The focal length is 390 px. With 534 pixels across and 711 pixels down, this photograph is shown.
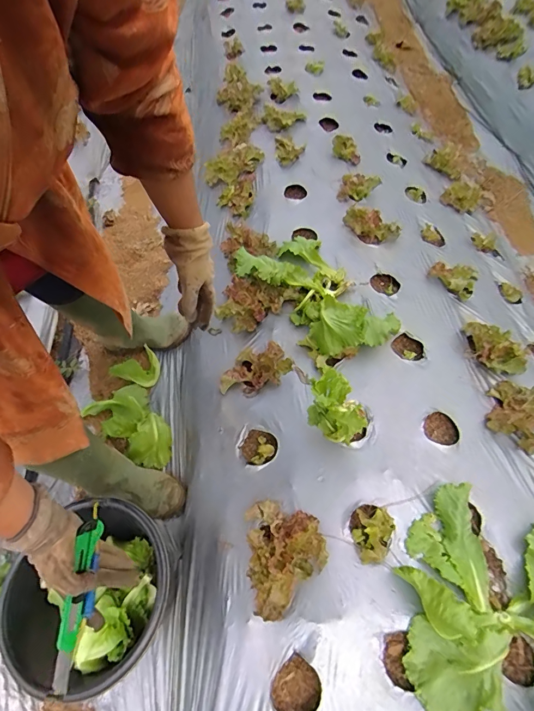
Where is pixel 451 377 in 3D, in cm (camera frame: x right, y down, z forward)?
(42.2, 5.0, 88.5)

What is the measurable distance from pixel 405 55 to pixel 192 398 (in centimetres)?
202.7

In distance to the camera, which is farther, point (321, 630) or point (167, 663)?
point (167, 663)

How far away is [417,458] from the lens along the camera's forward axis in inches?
30.52

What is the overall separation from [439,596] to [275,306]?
0.661 metres

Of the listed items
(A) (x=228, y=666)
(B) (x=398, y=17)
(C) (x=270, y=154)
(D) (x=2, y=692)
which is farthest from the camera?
(B) (x=398, y=17)

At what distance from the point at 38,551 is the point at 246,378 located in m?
0.515

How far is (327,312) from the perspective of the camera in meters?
0.881

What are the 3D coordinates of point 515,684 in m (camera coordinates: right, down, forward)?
(0.376, 0.497, 0.584)

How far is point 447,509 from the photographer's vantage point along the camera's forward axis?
697 millimetres

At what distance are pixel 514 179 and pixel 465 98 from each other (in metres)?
0.512

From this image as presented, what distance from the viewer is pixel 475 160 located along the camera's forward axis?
1.604m

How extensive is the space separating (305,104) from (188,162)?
1.299m

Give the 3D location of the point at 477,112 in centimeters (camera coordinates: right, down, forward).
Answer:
(91.7, -106.3, 168.9)

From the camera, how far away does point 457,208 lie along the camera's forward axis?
1.223m

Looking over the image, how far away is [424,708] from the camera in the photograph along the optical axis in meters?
0.564

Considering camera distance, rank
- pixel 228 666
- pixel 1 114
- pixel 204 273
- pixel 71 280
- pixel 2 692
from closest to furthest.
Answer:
pixel 1 114 < pixel 71 280 < pixel 204 273 < pixel 228 666 < pixel 2 692

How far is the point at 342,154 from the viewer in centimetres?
128.9

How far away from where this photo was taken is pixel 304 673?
0.618 m

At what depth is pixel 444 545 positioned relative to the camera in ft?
2.197

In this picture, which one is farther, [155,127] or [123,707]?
[123,707]

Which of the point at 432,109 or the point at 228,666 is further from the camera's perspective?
the point at 432,109

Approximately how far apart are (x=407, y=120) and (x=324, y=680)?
5.622 ft
